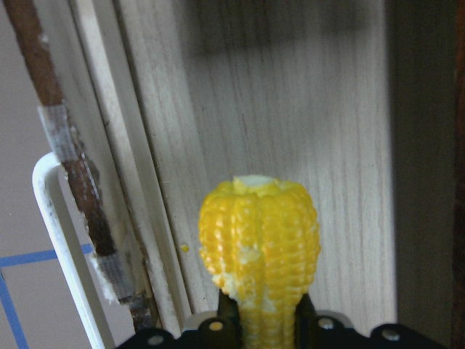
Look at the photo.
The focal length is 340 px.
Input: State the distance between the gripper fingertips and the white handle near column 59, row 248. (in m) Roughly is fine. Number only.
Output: 0.11
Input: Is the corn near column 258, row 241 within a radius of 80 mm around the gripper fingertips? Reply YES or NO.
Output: YES
